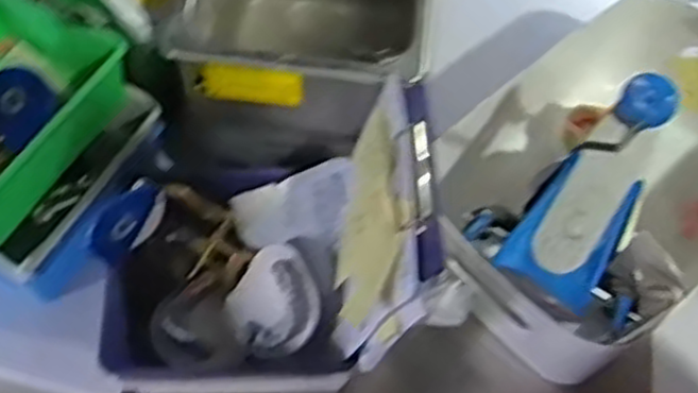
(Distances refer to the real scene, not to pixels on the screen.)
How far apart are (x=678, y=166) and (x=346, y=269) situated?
1.157ft

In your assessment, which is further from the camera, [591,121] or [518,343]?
[591,121]

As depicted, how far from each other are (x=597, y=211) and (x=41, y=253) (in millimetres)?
388

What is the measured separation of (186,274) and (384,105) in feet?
0.71

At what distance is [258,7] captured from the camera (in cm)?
64.5

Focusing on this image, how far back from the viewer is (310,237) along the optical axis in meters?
0.59

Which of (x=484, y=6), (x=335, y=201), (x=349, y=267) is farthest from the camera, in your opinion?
(x=484, y=6)

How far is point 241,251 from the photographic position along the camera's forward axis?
605 mm

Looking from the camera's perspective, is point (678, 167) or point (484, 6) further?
point (484, 6)

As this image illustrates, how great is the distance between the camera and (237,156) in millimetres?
625

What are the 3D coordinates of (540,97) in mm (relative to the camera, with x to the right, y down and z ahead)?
(180, -93, 764)

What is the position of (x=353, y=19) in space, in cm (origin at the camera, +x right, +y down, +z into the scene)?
(0.3, -13.6, 62.0)

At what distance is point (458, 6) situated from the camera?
90.9 centimetres

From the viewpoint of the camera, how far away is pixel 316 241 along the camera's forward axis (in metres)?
0.59

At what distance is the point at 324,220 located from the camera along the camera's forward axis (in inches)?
23.31

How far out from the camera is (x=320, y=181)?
604mm

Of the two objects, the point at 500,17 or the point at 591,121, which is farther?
the point at 500,17

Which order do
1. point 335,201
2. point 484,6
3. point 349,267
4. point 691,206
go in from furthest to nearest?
1. point 484,6
2. point 691,206
3. point 335,201
4. point 349,267

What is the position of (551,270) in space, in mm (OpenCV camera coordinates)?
(133, 48, 537)

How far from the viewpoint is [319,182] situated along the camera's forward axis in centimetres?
60.4

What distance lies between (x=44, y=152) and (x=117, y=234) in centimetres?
8.5

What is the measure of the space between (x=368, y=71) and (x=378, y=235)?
4.34 inches

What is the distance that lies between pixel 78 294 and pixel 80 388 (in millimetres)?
75
